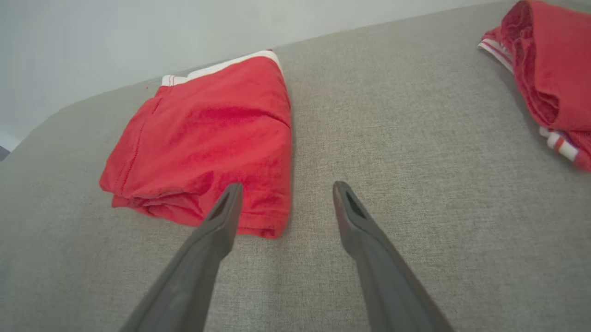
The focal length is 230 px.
Query: Is it the case that the spot at pixel (130,172) lies farther from the camera than the spot at pixel (95,29)?
Result: No
Query: how far away is the spot at pixel (79,69) from the camera in this shot
Answer in meters.
Result: Around 0.594 m
Query: The spot at pixel (441,193) is less than 0.27 m from camera, true?
Result: Yes
Query: How far off is the spot at pixel (46,142) from whoever took this picture in meters?
Result: Around 0.347 m
Query: Does the camera see the spot at pixel (88,163) from a shorter distance than the spot at pixel (305,34)?
Result: Yes
Query: What is the Euclidean distance between the spot at pixel (305,34) and the spot at pixel (46,142) in meters?
Result: Around 0.532 m
